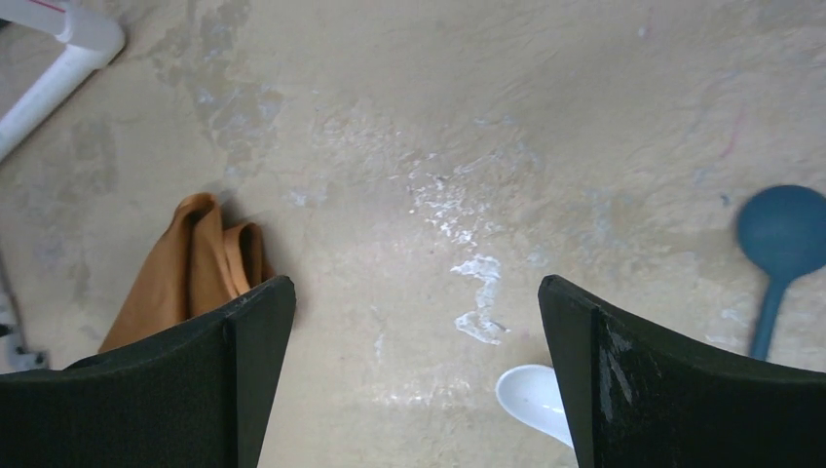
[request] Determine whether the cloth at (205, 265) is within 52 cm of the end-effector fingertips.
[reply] Yes
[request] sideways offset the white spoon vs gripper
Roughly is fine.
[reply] Should be 7 cm to the right.
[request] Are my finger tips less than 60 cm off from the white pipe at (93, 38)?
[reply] Yes
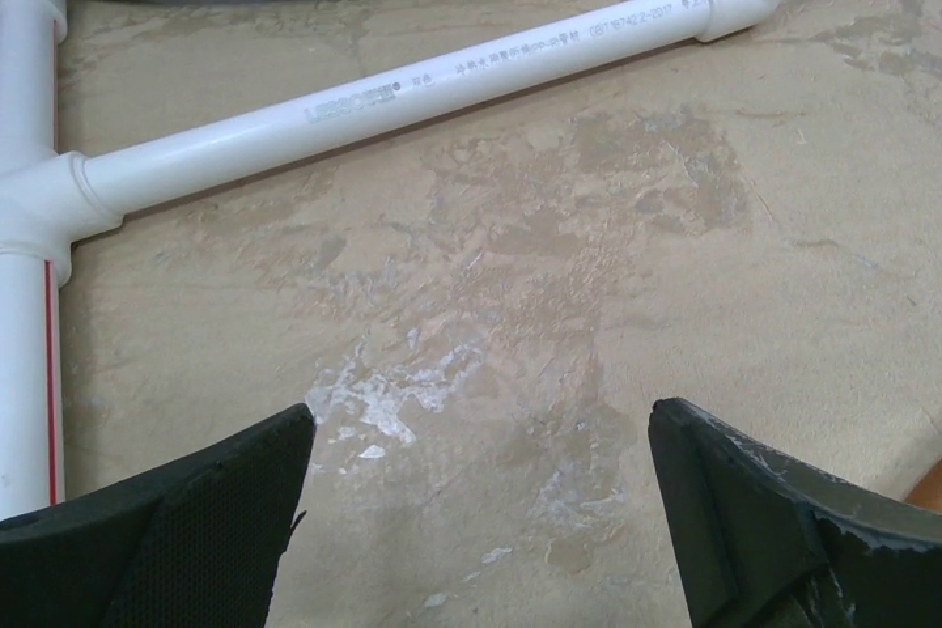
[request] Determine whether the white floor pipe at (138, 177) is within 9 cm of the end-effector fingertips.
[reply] No
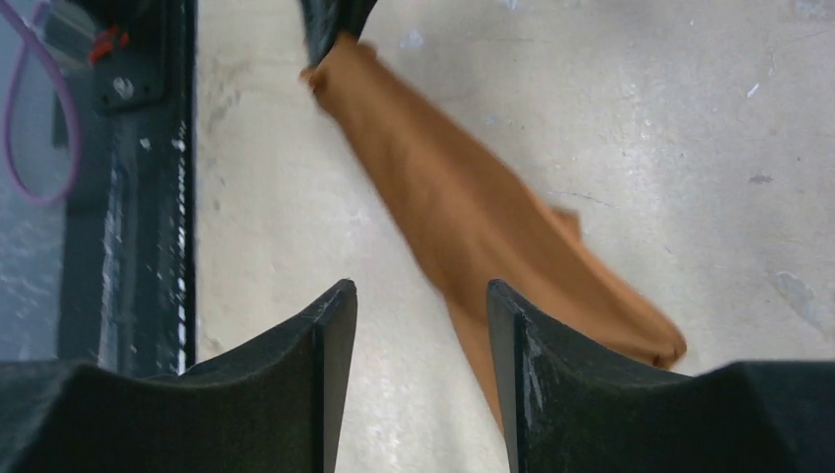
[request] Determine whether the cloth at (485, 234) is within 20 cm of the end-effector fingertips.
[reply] Yes
